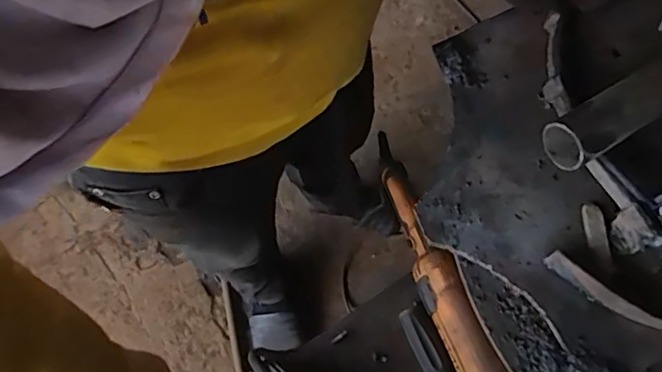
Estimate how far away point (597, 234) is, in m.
0.35
